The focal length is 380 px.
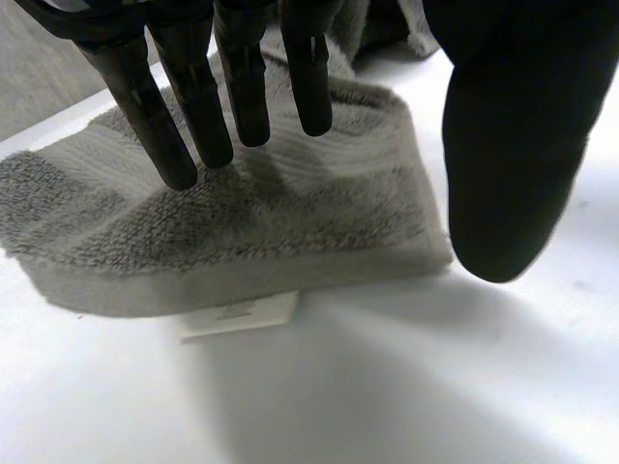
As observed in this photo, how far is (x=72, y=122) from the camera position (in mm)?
585

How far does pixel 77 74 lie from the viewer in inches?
25.65

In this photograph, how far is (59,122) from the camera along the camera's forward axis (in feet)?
1.981

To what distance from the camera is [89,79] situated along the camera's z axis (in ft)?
2.184

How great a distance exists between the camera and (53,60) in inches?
24.61

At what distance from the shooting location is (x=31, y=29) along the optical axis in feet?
1.955
